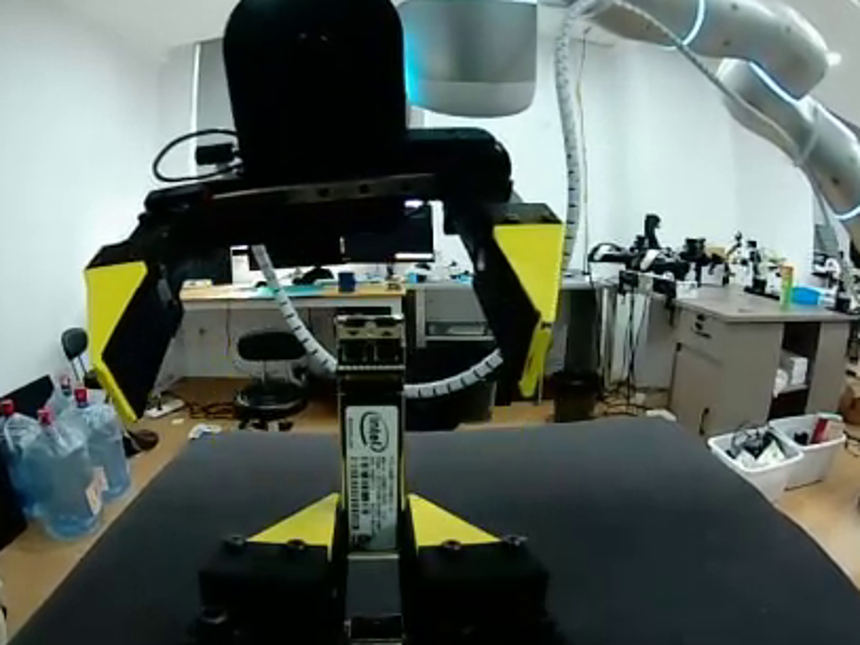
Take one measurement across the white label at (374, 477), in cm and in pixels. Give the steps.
Real size ≈ 1.5 cm
Endpoints: (345, 477), (398, 477)
Size in the image = 398 - 345 = 53 px
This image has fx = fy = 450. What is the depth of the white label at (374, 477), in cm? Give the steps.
Distance from the camera = focal length × real size / size in the image = 450 × 1.5 / 53 = 12.7 cm
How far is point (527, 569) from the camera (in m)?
0.087
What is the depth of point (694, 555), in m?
0.276
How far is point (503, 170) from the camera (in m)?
0.151
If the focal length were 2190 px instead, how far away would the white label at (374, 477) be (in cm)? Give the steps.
Distance from the camera = focal length × real size / size in the image = 2190 × 1.5 / 53 = 62.0 cm
